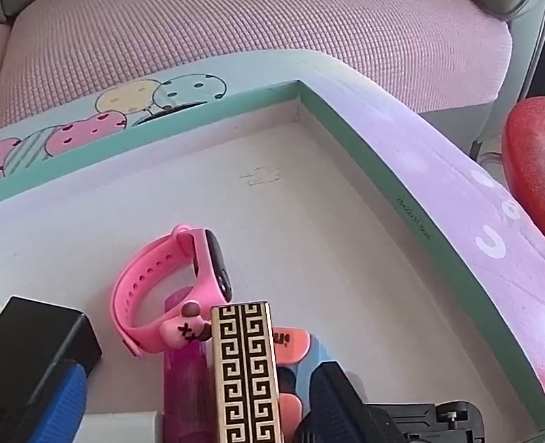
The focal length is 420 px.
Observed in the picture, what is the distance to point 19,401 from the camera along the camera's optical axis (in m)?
0.115

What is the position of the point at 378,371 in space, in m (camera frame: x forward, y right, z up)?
(0.164, 0.046, -0.061)

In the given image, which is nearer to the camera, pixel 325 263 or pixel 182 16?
pixel 325 263

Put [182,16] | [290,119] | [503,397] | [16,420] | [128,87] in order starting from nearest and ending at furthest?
1. [16,420]
2. [503,397]
3. [290,119]
4. [128,87]
5. [182,16]

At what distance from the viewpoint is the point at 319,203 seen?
8.83 inches

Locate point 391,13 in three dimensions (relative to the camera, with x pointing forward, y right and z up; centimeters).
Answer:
(50.6, 17.2, 28.1)

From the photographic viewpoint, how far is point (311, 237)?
8.24 inches

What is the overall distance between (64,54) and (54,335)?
0.381 m

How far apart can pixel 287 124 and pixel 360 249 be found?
0.330ft

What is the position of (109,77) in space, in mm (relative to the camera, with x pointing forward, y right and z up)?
(389, -161, 152)

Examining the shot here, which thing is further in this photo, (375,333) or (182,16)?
(182,16)

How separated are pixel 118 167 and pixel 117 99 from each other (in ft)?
0.362

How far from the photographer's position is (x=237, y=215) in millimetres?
218

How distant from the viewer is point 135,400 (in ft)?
0.504

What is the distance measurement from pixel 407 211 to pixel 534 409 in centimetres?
10.7

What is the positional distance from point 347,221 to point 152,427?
139 mm

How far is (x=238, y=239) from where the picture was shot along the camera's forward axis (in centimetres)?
20.8

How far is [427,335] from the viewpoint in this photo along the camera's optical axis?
0.571 ft

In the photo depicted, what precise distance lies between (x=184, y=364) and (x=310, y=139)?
0.161 meters

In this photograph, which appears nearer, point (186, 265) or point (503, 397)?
point (503, 397)

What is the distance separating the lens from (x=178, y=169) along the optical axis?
0.784ft

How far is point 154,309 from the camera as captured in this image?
0.588 feet

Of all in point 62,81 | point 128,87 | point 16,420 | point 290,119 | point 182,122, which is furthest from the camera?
point 62,81
